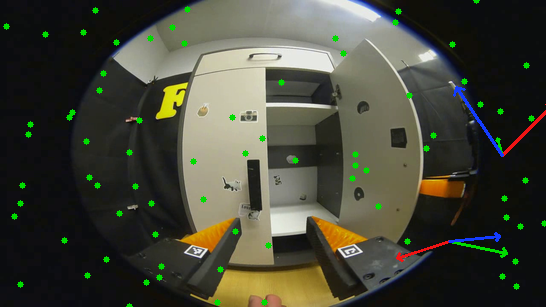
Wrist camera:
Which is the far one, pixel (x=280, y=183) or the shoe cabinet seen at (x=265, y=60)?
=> pixel (x=280, y=183)
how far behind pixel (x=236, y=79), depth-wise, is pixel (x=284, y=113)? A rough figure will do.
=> roughly 108 mm
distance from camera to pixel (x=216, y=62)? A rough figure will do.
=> roughly 356 mm
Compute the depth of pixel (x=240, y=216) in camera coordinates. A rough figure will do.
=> roughly 353 mm
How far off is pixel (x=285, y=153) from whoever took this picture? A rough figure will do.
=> roughly 654 mm
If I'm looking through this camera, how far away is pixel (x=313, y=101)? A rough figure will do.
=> roughly 606 mm
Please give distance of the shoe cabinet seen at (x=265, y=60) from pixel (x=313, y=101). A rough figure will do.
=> roughly 342 mm
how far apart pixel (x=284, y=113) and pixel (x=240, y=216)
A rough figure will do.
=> roughly 411 mm
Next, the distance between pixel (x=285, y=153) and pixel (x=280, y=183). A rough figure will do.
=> roughly 167 mm
